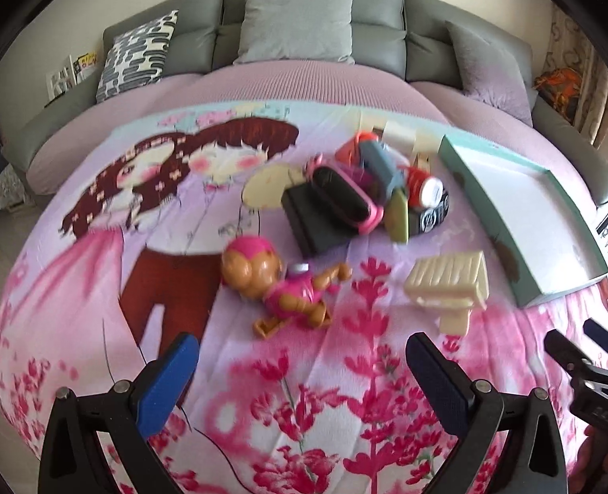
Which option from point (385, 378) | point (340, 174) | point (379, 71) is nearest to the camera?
point (385, 378)

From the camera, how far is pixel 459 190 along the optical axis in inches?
9.48

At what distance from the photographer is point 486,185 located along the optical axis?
0.810ft

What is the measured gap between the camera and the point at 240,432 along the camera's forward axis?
0.102 m

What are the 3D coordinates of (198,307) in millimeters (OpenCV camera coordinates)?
(-71, 40, 149)

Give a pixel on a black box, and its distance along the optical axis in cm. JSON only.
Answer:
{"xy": [314, 222], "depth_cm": 15.9}

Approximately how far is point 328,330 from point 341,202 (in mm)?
79

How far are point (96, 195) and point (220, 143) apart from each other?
17.6cm

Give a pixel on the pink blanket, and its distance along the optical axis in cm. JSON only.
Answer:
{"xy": [302, 428], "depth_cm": 10.5}

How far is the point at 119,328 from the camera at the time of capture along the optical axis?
5.23 inches

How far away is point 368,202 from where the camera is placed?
0.144 m

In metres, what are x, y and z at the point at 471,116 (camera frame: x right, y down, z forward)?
(0.446, -0.359, 0.470)

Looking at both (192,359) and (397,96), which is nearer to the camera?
(192,359)

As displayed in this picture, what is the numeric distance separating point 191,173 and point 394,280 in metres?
0.224

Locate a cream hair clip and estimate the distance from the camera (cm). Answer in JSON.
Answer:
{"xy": [449, 285], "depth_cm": 12.2}

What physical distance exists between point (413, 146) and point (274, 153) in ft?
0.614

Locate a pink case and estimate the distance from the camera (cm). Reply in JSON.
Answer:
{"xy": [346, 198], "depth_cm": 14.5}

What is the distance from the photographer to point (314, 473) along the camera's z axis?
8.7cm

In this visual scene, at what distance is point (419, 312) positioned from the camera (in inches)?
5.98

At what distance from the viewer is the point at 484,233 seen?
0.203 m

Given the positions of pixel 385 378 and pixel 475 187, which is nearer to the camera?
pixel 385 378

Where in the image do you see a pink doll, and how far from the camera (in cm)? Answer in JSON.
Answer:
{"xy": [278, 285], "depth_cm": 13.9}
